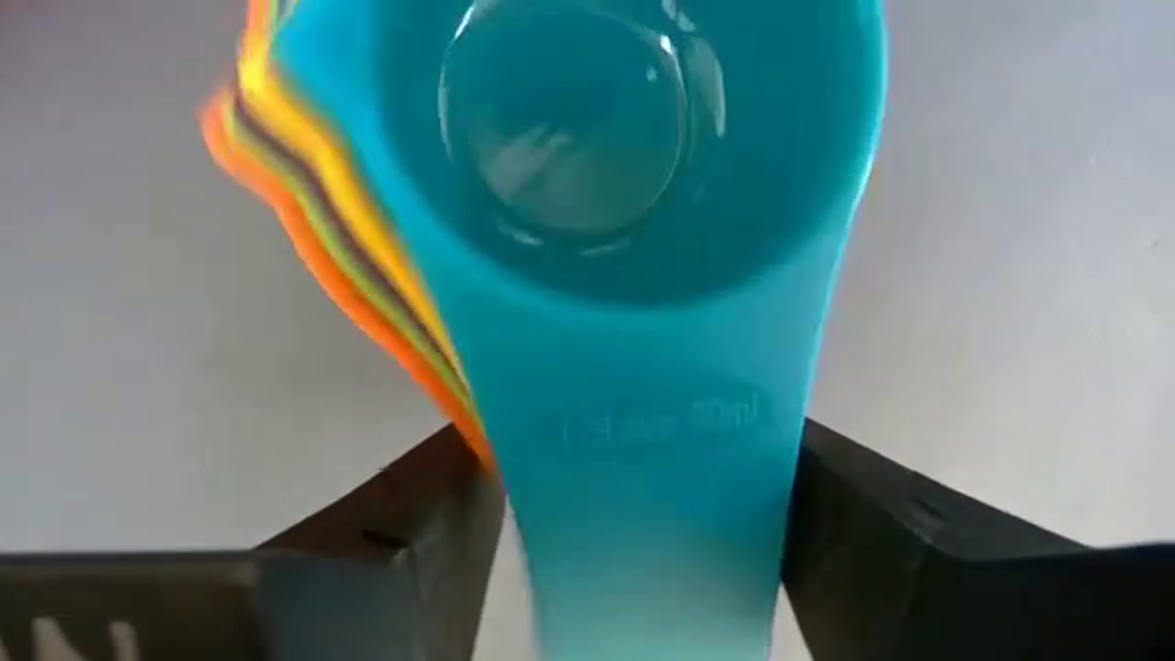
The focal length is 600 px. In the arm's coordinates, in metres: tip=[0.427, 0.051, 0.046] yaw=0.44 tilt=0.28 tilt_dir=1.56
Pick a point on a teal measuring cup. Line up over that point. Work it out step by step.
Teal measuring cup: at (610, 147)
Where the gripper would land: (644, 436)
Error right in the image ≈ -0.009 m
Error up in the image ≈ 0.049 m
Image right, in the arm's axes = (cos(yaw), sin(yaw)) = (cos(0.44), sin(0.44)) = (0.905, 0.426)
Image up, in the arm's axes = (-sin(yaw), cos(yaw)) = (-0.426, 0.905)
Move = error right × image right + error up × image up = -0.009 × (0.905, 0.426) + 0.049 × (-0.426, 0.905) = (-0.029, 0.041) m
Target = tip + move = (0.427, 0.051) + (-0.029, 0.041) = (0.398, 0.092) m
Distance to move = √((-0.029)² + 0.041²) = 0.050 m
Lined up before moving (within 0.02 m)? 0.050 ≥ 0.02, so no
